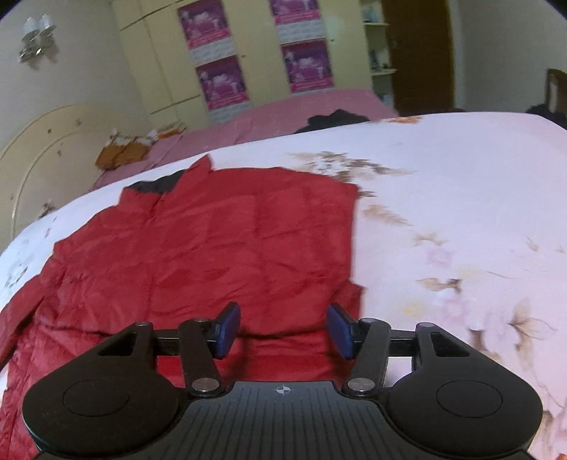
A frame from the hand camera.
Q: Which lies at a shorter distance from the camera: point (383, 290) or point (253, 118)?
A: That's point (383, 290).
Q: Check: point (151, 119) nearer than 60 inches to camera?
A: nope
Q: At what distance from the camera does point (323, 212) appear in inches?
A: About 11.3 inches from the camera.
Q: What's the distance to point (452, 252) from the camera position in inches?
A: It's 9.8 inches away.
